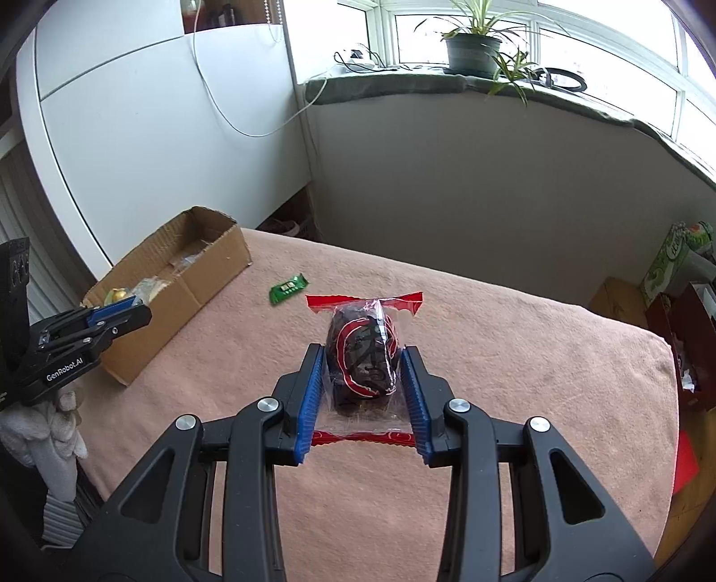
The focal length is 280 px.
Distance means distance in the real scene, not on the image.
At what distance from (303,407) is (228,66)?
2.186ft

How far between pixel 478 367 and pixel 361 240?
0.73 meters

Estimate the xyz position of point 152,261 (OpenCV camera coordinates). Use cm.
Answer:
(-33.7, -3.6, 35.6)

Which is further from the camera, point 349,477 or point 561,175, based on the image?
point 561,175

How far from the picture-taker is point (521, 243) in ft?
2.14

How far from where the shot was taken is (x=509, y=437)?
0.06m

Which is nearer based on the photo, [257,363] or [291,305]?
[257,363]

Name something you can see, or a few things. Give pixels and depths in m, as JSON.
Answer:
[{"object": "dark snack", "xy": [363, 358], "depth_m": 0.101}]

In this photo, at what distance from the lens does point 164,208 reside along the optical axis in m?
0.41

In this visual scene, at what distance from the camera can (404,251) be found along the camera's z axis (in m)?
0.86

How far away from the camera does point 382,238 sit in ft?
2.83

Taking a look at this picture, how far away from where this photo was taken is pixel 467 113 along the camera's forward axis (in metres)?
0.49

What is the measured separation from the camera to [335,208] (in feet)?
2.84

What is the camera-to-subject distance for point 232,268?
33.1 centimetres

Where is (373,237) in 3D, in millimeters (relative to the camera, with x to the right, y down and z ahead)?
(43, -149, 878)

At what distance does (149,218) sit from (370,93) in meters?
0.56

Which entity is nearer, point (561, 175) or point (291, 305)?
point (291, 305)

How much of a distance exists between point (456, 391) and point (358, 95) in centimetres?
66.7
